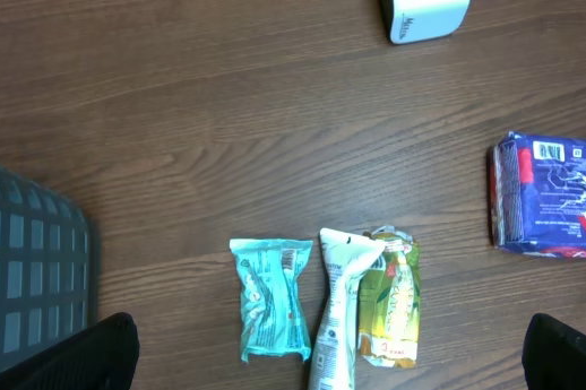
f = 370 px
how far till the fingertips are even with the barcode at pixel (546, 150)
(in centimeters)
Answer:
around 29.2 centimeters
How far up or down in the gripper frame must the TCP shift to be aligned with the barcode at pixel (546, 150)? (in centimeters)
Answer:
down by 4.3 centimeters
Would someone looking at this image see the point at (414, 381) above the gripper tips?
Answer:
no
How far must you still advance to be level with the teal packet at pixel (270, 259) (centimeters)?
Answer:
around 24.6 centimeters
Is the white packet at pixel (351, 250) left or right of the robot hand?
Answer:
right
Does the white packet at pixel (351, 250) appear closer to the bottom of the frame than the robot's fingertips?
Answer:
no
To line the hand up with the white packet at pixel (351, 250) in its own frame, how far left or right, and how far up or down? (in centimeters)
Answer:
right by 2.7 centimeters, down by 12.9 centimeters
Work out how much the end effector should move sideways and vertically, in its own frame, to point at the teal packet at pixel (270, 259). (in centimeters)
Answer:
left by 5.5 centimeters, down by 14.6 centimeters
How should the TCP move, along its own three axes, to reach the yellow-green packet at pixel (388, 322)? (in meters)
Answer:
right by 0.063 meters, down by 0.189 meters, forward by 0.200 meters
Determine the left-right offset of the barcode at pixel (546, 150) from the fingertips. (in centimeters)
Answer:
right by 23.0 centimeters
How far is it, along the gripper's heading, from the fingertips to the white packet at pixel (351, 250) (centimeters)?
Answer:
around 23.7 centimeters
